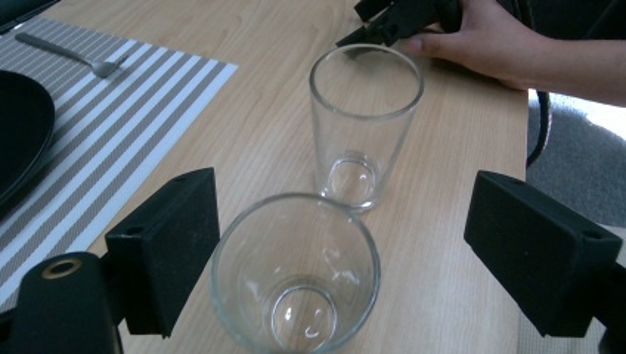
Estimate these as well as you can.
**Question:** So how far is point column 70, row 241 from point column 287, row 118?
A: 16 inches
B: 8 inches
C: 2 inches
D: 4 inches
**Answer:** B

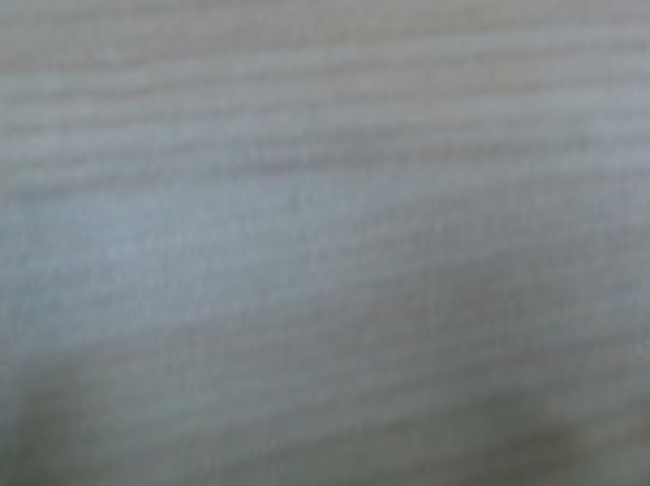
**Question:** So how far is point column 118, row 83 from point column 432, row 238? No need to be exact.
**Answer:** 2 inches.

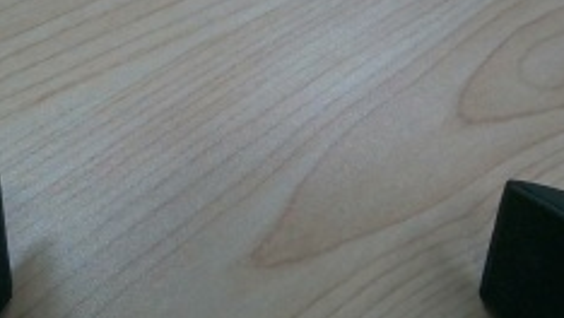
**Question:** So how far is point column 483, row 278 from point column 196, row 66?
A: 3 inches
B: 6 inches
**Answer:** A

